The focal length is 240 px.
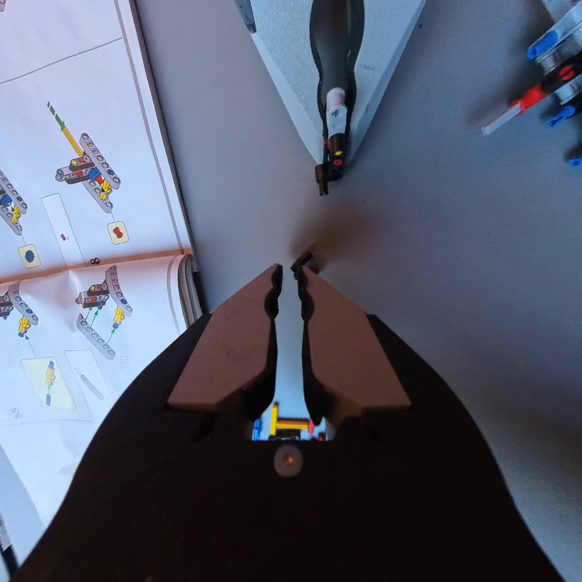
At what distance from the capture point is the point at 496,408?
0.160 meters

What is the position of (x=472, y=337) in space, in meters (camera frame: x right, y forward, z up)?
(0.114, 0.153, -0.029)

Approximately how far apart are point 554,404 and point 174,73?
312 mm

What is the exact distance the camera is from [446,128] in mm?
134

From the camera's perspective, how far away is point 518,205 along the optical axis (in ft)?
0.448

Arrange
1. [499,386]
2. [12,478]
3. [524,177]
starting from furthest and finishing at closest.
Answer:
[12,478]
[499,386]
[524,177]

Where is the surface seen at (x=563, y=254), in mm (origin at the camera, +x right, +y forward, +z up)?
(154, 138, 21)

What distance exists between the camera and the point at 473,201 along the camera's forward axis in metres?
0.139

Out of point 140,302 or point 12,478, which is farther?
point 12,478

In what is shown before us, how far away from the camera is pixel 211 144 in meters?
0.152

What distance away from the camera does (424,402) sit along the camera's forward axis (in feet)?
0.212

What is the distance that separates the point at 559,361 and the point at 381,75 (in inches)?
7.45

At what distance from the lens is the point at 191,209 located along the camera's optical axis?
162mm

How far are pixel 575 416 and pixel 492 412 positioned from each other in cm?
4.7

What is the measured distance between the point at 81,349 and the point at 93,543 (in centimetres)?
16.9

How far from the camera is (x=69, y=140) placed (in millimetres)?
158

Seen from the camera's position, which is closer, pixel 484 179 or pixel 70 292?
pixel 484 179
